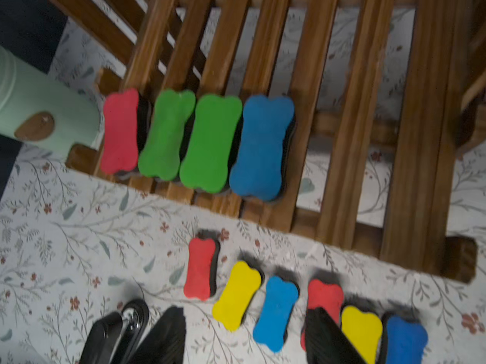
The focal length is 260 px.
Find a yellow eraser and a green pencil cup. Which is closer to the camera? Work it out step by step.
Yellow eraser: at (244, 282), depth ≈ 31.0 cm
Green pencil cup: at (27, 106), depth ≈ 34.4 cm
Depths: 31.0 < 34.4
Closer: yellow eraser
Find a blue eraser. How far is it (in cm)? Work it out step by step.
Pixel: (257, 172)
Endpoints: (253, 196), (270, 98)
Size in the image = √((270 − 253)² + (196 − 98)²) = 99 px
Physical size ≈ 6.7 cm
Distance from the camera = focal length × physical size / size in the image = 260 × 6.7 / 99 = 17.6 cm
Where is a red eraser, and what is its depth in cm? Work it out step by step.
Pixel: (324, 295)
Endpoints: (308, 297), (342, 304)
Size in the image = √((342 − 308)² + (304 − 297)²) = 35 px
Physical size ≈ 3.6 cm
Distance from the camera = focal length × physical size / size in the image = 260 × 3.6 / 35 = 26.7 cm
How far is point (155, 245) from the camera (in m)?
0.376
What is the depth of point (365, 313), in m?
0.269
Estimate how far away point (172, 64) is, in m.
0.246
